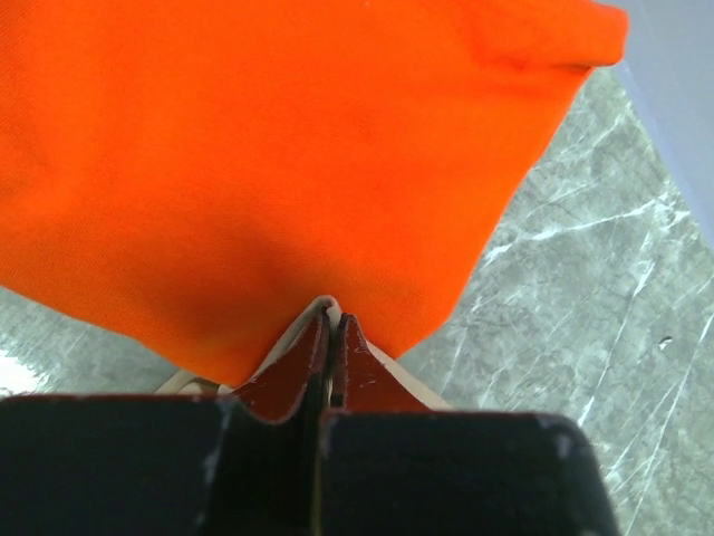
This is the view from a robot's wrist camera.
- i need the depth for the spot at pixel [331, 153]
Roughly is fine.
- 14 cm
- the camera and the spot at pixel [551, 295] less than 61 cm apart? Answer yes or no.
- Yes
- Depth to the spot at pixel [628, 327], please. Roughly is fine.
- 31 cm
- The spot at pixel [336, 16] and the spot at pixel [557, 96]: which is further from the camera?
- The spot at pixel [557, 96]
- Would you say the spot at pixel [661, 191] lies more than 45 cm from where the camera is? Answer yes or no.
- No
- the depth at the spot at pixel [183, 334]? Roughly is fine.
- 13 cm
- dist the spot at pixel [628, 327] to the spot at pixel [661, 191]? Roughly is fine.
- 10 cm
